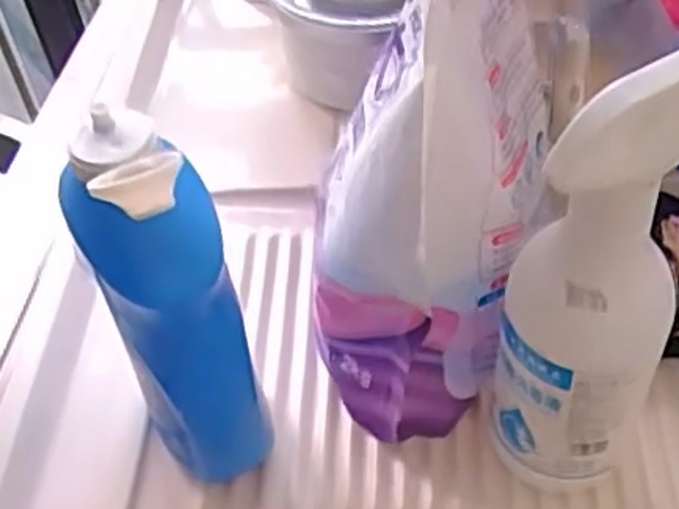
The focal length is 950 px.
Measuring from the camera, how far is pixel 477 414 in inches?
18.87

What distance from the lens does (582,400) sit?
38.3 centimetres

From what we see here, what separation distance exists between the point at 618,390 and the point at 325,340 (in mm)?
162

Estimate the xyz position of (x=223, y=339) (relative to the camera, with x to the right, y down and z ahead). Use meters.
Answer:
(-0.048, 0.036, 0.412)

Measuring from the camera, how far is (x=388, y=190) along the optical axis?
39.2 cm

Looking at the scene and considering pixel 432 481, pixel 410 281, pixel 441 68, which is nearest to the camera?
pixel 441 68

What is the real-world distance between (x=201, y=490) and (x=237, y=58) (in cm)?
72.8

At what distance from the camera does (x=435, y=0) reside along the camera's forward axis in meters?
0.329

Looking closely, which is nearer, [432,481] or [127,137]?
[127,137]

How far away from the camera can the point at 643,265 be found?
1.129 ft

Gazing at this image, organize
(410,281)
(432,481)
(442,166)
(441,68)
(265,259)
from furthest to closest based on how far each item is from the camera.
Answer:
(265,259) → (432,481) → (410,281) → (442,166) → (441,68)

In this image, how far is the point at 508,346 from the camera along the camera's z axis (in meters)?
0.397

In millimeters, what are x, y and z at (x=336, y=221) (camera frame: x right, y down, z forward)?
(-1, -15, 441)

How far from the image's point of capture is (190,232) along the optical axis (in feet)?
1.218

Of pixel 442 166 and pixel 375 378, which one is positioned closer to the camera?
pixel 442 166

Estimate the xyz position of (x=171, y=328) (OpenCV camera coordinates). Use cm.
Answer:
(-6.4, 2.8, 37.9)

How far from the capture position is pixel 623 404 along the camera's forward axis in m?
0.390

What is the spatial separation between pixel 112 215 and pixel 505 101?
0.165 m

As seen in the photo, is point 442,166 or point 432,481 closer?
point 442,166

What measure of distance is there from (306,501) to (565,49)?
26.5cm

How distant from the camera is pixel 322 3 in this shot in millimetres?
601

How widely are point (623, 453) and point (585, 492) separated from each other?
27 millimetres

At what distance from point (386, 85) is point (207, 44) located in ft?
2.573
